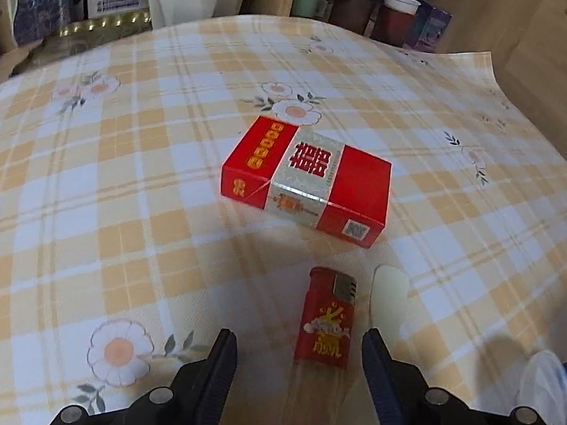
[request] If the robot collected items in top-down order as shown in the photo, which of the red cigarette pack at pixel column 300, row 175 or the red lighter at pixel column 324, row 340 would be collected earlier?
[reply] the red cigarette pack
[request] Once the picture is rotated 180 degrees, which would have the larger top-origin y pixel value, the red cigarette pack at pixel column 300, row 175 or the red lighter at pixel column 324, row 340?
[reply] the red cigarette pack
